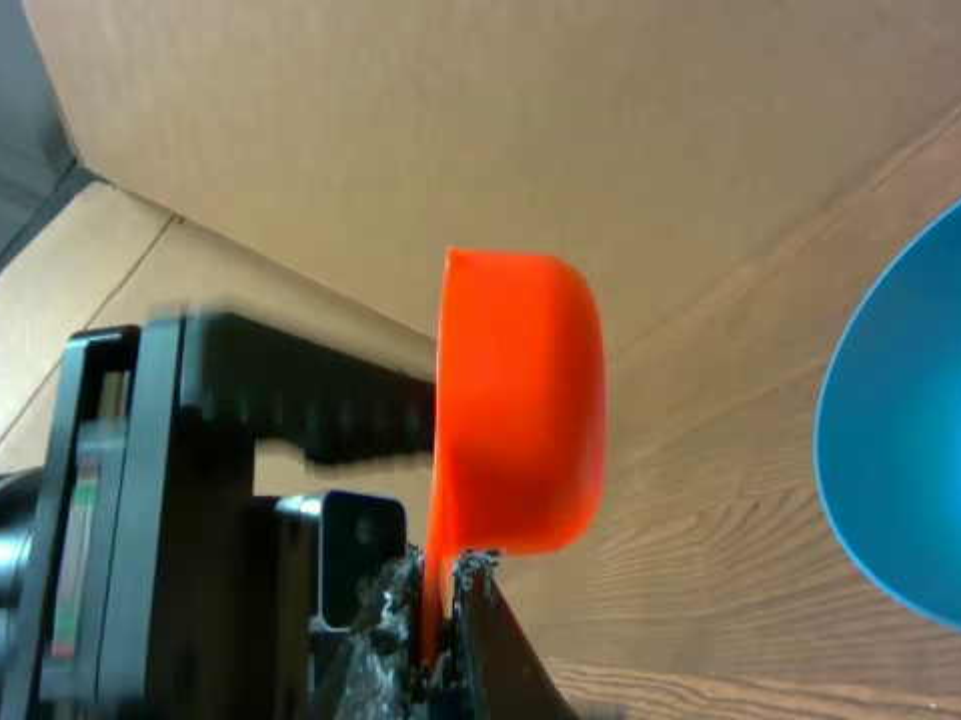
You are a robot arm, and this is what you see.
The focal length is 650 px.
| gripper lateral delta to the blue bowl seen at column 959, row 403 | Right 8 inches |
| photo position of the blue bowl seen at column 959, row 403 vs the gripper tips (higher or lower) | Higher |
